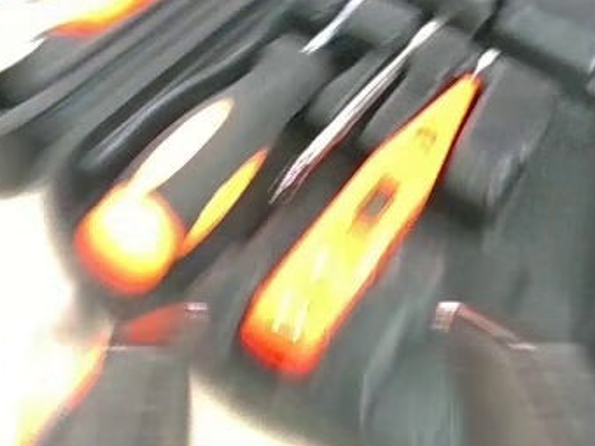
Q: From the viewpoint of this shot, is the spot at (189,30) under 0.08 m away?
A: No
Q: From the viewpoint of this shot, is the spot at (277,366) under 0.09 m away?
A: No
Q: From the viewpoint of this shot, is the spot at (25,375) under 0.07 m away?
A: No
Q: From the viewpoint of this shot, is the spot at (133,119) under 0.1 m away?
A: No
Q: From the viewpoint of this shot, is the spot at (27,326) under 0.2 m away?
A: Yes
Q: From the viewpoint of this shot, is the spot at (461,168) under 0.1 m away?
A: No
